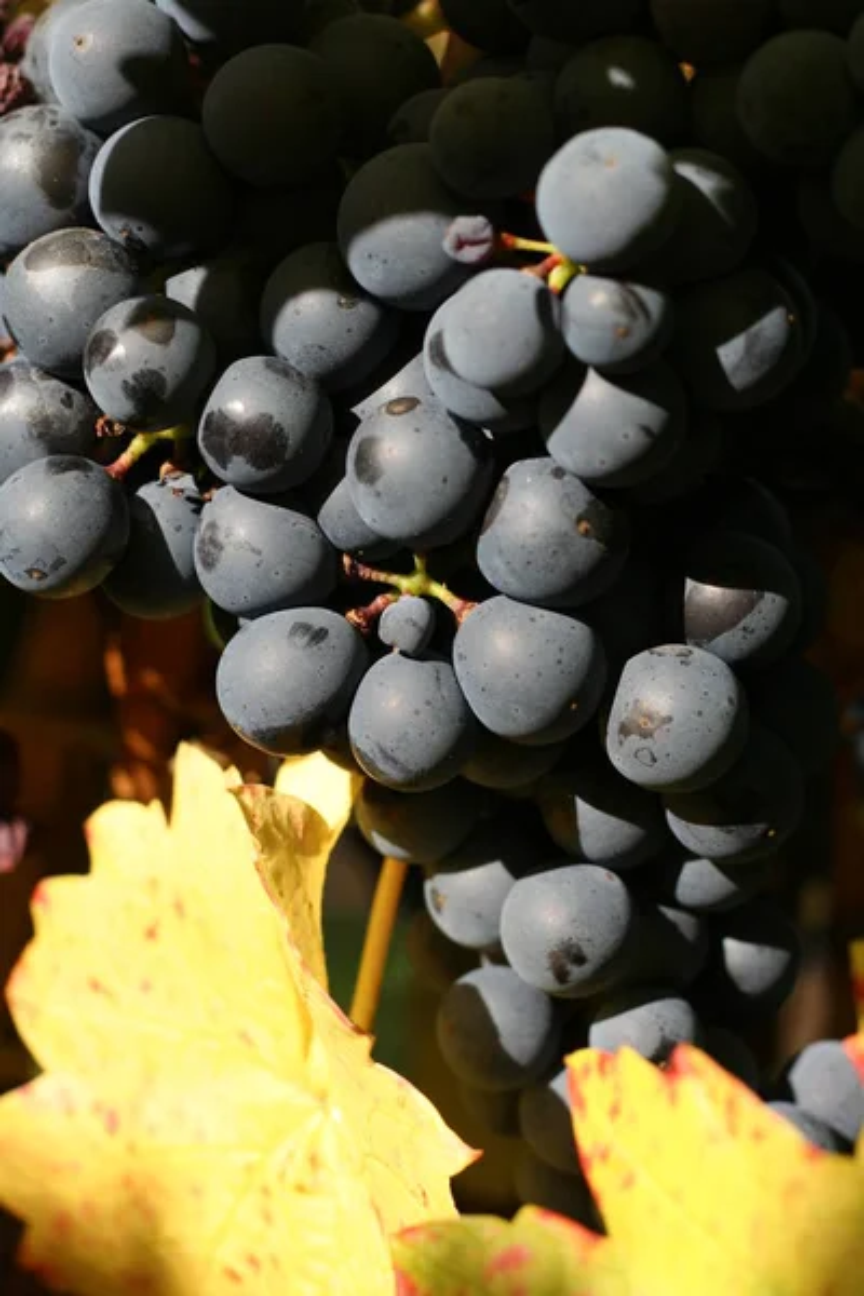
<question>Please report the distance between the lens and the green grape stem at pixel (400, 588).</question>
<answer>232 mm</answer>
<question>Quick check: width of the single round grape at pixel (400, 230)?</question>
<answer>16 mm</answer>
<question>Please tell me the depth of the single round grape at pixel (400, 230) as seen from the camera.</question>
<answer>214 mm</answer>
